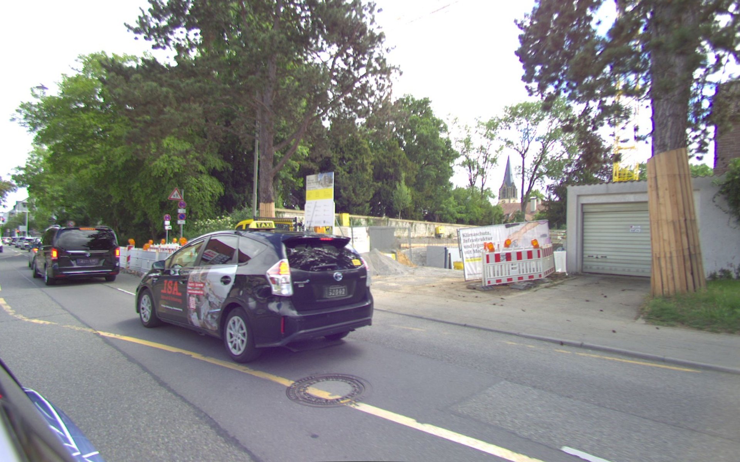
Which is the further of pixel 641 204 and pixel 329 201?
pixel 329 201

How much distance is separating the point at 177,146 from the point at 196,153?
1308 millimetres

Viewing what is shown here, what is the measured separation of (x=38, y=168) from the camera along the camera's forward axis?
171 feet

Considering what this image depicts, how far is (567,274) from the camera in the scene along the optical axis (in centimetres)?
1312

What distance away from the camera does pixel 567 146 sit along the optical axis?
74476mm

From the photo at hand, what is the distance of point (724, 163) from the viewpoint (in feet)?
34.5

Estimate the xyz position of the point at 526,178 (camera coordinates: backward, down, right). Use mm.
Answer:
(-73168, -9551, 30898)

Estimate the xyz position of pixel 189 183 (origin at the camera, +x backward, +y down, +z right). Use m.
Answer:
(-26.56, -3.14, -12.05)

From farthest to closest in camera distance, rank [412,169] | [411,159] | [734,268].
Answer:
[411,159]
[412,169]
[734,268]

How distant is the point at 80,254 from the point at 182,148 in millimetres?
16306

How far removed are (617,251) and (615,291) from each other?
3.43 metres

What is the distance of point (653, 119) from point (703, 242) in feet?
9.27

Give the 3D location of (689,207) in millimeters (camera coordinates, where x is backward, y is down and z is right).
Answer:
(-8120, -449, 6876)

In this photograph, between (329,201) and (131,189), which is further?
(131,189)

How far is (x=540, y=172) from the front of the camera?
72.2m

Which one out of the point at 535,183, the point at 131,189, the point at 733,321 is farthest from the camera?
the point at 535,183

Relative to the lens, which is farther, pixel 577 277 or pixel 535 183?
pixel 535 183

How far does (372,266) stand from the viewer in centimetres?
478

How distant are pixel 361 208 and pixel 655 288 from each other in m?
31.9

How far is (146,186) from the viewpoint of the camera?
87.2 ft

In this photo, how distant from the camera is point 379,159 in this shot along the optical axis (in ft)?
157

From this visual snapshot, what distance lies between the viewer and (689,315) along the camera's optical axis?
6802 mm

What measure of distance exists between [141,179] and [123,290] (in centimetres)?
1839
